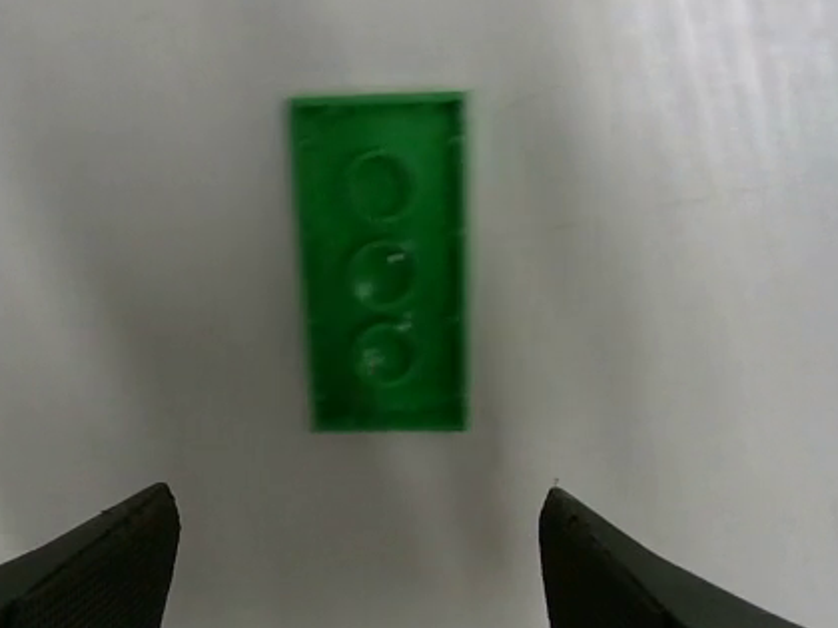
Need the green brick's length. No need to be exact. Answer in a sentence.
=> The length of the green brick is about 7 cm.
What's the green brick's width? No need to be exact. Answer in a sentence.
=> The span of the green brick from edge to edge is 3 cm.
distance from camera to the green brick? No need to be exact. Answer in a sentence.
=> The green brick lies at roughly 15 cm from the camera.
